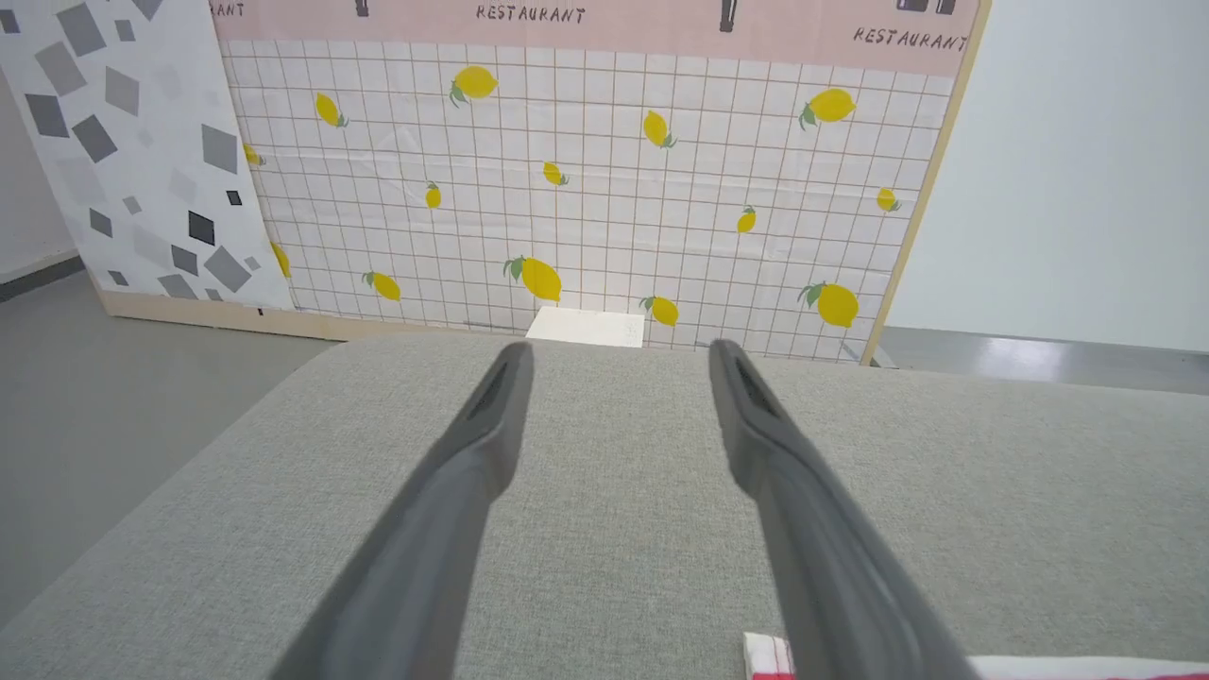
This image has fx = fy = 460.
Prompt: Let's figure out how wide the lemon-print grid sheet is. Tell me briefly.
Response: Roughly 0.460 metres.

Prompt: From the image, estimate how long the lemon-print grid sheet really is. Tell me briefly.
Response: Roughly 1.236 metres.

